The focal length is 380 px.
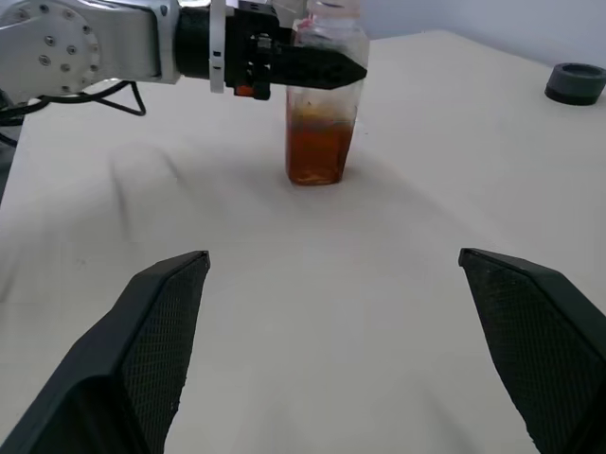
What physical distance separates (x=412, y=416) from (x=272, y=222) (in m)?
0.179

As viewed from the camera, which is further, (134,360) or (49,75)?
(49,75)

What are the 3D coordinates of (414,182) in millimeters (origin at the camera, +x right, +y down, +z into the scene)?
(114, -43, 362)

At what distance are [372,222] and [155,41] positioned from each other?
0.213 m

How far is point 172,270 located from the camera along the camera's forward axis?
0.266 ft

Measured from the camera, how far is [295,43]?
26.3 centimetres

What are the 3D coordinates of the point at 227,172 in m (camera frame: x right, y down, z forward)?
(-0.069, -0.054, 0.374)

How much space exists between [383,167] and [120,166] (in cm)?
26.7

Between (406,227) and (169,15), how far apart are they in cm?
23.5

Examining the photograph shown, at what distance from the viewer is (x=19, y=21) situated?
21.7cm

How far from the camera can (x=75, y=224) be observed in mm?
312

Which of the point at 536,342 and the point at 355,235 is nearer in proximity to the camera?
the point at 536,342

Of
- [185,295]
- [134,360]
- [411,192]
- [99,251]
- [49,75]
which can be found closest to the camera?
[134,360]

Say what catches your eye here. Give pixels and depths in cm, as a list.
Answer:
- reddish-brown translucent drink (318,149): 32.9 cm

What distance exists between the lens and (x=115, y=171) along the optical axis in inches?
14.73

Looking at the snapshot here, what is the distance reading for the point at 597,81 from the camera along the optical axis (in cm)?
49.6

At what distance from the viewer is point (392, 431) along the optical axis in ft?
0.615

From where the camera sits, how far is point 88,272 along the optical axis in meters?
0.271
